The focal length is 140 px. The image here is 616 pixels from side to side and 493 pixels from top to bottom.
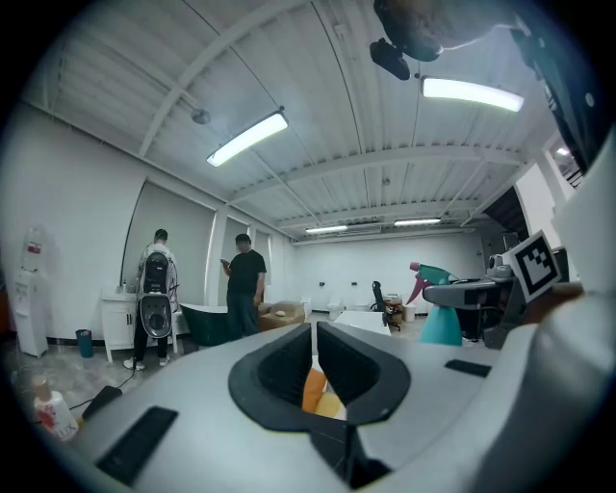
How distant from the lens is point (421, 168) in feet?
6.089

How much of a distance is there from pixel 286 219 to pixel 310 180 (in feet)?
6.069

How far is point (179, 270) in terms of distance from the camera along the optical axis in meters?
2.031

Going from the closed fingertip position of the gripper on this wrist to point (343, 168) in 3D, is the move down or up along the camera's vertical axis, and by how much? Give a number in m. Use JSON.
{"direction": "up", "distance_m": 1.151}

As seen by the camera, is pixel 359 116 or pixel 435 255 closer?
pixel 359 116

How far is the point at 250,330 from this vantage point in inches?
68.34

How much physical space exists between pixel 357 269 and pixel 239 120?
448.7cm

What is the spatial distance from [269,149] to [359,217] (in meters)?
2.432

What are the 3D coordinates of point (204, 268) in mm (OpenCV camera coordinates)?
(-2099, 419, 2499)

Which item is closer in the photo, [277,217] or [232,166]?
[232,166]

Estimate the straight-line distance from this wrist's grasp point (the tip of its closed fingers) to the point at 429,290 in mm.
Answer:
166

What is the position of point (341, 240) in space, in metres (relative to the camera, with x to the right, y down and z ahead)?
(0.988, -0.219, 4.590)

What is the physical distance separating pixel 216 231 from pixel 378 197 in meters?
3.490

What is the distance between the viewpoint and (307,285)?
4.952m

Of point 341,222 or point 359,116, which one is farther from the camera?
point 341,222

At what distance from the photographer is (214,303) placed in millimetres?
2438

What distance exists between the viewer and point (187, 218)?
219.8cm

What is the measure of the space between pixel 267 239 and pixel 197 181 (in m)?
2.418

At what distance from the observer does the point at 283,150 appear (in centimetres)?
178.0

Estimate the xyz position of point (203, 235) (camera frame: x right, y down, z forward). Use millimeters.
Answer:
(-2139, -234, 2527)

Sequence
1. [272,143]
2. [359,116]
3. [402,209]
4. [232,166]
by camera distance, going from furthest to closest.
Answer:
[402,209] > [232,166] > [272,143] > [359,116]

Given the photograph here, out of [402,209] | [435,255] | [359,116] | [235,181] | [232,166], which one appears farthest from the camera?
[435,255]

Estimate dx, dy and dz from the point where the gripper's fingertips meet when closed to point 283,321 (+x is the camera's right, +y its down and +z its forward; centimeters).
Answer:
(-46.5, 120.8, 218.3)

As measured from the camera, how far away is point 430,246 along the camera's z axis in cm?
370.2

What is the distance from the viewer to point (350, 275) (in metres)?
4.481

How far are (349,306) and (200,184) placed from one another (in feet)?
16.179

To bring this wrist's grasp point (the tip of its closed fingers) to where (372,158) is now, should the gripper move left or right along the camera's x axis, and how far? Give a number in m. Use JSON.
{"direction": "right", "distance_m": 0.834}
